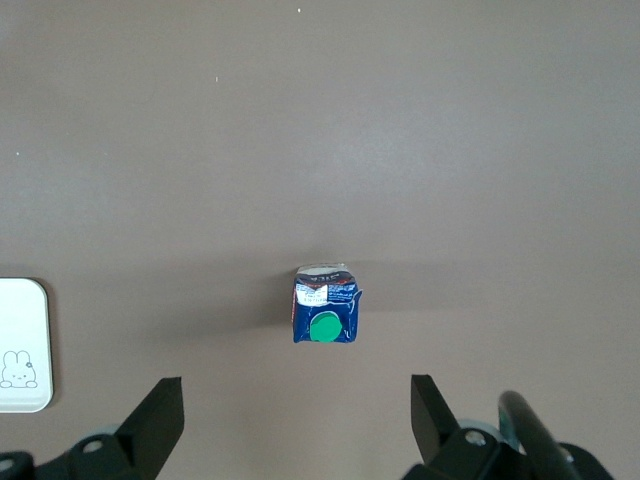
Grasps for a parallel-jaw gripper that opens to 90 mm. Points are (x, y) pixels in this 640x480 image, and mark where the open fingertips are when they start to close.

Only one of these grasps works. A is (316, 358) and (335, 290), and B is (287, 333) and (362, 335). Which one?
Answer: B

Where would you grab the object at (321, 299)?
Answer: [[285, 308], [366, 310]]

